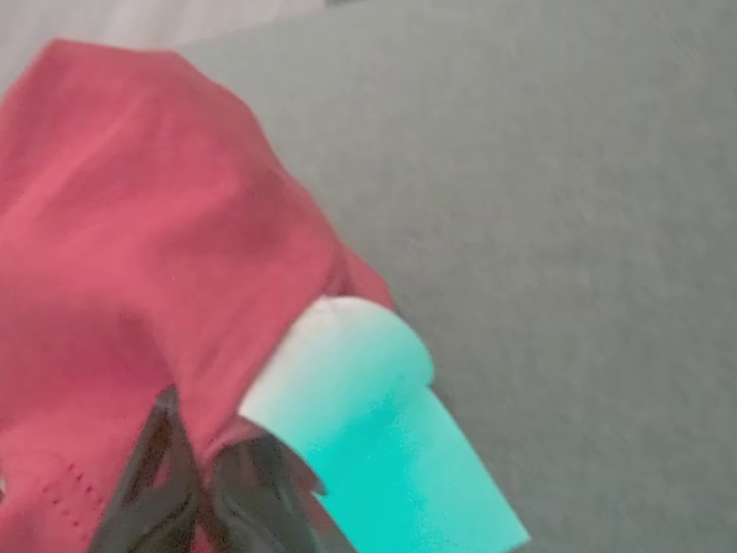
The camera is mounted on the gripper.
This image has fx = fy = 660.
1. Compute the depth of the spot at (572, 510) in camera coordinates. Round it. Say it as you would aloud.
twenty-one centimetres
2. Where along the depth axis is the spot at (567, 434), counting from the camera? Round it. Say it as you would aloud.
twenty-two centimetres
3. Need the closer of the spot at (206, 2) and the spot at (543, 399) to the camera.
the spot at (543, 399)
4. Which one is deeper in the image, the spot at (372, 133) or the spot at (269, 85)?
the spot at (269, 85)
5. Range to the spot at (688, 521)? Round it. Say it as you would aloud.
twenty centimetres
6. How distant is the spot at (688, 521) from the spot at (572, 510)? Round it. Say it as you would aloud.
three centimetres
7. How far is the spot at (269, 85) located from the spot at (206, 2)? Round it. Say it as you would aloud.
ninety-eight centimetres
